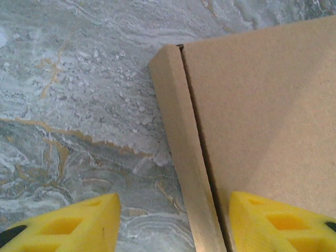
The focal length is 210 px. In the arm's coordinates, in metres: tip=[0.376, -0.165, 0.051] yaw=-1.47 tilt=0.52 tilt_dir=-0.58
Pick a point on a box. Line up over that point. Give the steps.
Box: at (262, 94)
Where the gripper would land: (154, 180)
Offset right in the image ≈ 0.040 m
Offset up in the image ≈ 0.049 m
Image right, in the arm's axes = (cos(yaw), sin(yaw)) = (cos(-1.47), sin(-1.47)) = (0.101, -0.995)
Image up, in the arm's axes = (-sin(yaw), cos(yaw)) = (0.995, 0.101)
Move = offset right × image right + offset up × image up = 0.040 × (0.101, -0.995) + 0.049 × (0.995, 0.101) = (0.053, -0.035) m
Goal = tip + move = (0.376, -0.165) + (0.053, -0.035) = (0.429, -0.200) m
Distance to move = √(0.053² + (-0.035)²) = 0.064 m
Lined up before moving (within 0.02 m)? 0.064 ≥ 0.02, so no
